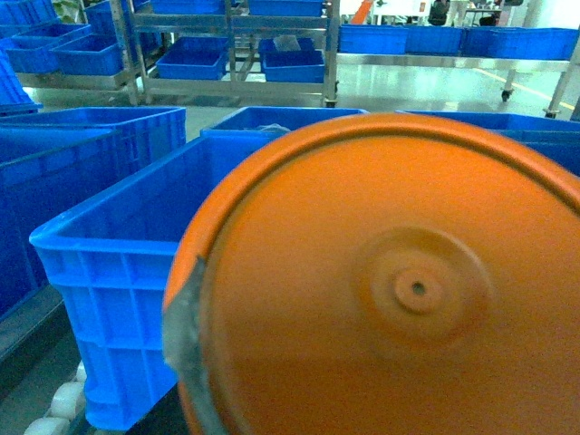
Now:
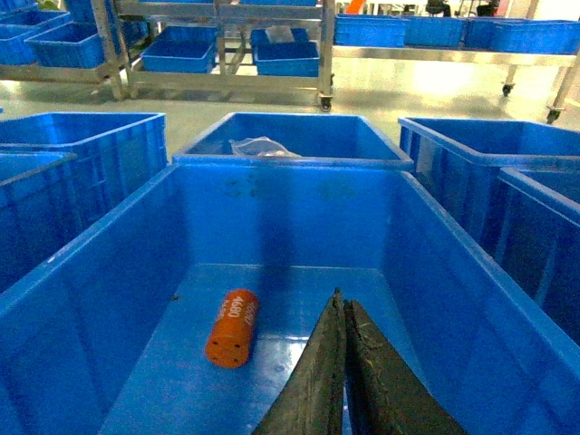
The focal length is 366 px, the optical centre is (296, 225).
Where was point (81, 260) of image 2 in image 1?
[147, 182]
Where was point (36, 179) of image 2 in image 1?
[93, 145]
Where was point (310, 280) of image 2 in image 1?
hidden
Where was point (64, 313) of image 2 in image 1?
[138, 215]
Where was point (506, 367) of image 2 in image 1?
hidden
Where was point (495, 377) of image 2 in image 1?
hidden
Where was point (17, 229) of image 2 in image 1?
[80, 183]
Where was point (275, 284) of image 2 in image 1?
hidden
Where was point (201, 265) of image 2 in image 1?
hidden
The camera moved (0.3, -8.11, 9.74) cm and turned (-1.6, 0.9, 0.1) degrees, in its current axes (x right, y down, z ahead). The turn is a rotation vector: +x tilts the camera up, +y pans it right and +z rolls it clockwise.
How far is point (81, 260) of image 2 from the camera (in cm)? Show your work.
Match in image 1: (147, 182)
Lens distortion: small
Without the rotation = (147, 182) rotated by (1.6, -0.9, -0.1) degrees = (140, 172)
Disparity in y = 172 - 260 = -88 px
Pixels from centre = 172 - 225 = -53 px
Depth = (focal length * move down - pixels from centre * move ahead) / disparity = (366 * (-8.11) - (-53) * 9.74) / (-88) = (-2968.26 - (-516.22)) / (-88) = -2452.04 / (-88) = 27.9 cm
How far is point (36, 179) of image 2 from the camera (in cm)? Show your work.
Match in image 1: (93, 145)
Lens distortion: small
Without the rotation = (93, 145) rotated by (1.6, -0.9, -0.1) degrees = (84, 134)
Disparity in x = 84 - 36 = 48 px
Pixels from centre = 84 - 296 = -212 px
Depth = (focal length * move right - pixels from centre * move ahead) / disparity = (366 * 0.3 - (-212) * 9.74) / 48 = (109.8 - (-2064.88)) / 48 = 2174.68 / 48 = 45.3 cm
